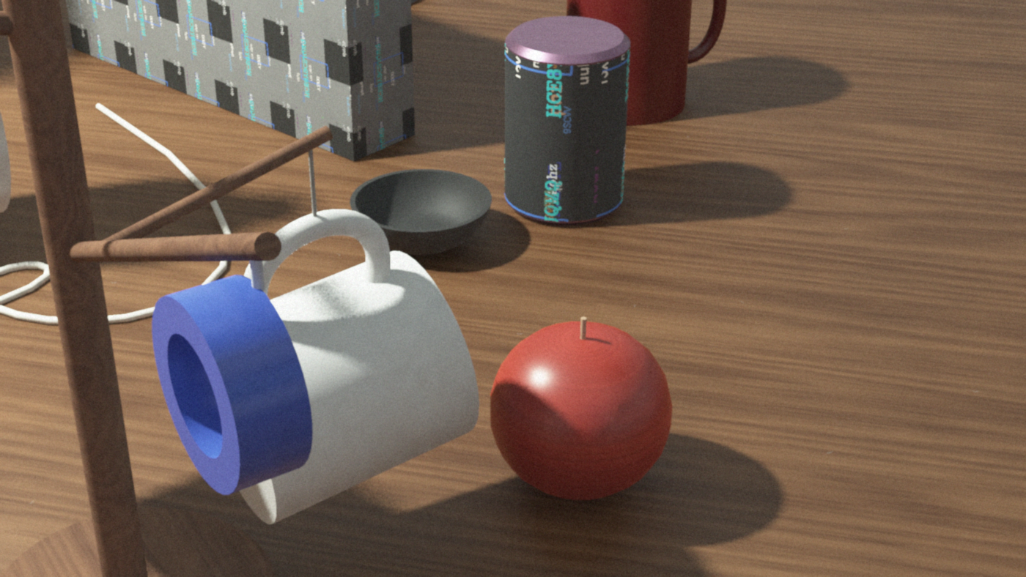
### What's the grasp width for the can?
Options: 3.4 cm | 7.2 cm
7.2 cm

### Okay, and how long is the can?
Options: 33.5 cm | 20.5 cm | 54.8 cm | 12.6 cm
12.6 cm

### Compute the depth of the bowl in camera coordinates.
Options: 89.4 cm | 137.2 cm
89.4 cm

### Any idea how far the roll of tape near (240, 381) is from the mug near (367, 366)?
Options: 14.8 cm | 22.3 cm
22.3 cm

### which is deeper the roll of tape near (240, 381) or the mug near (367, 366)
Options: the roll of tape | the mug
the mug

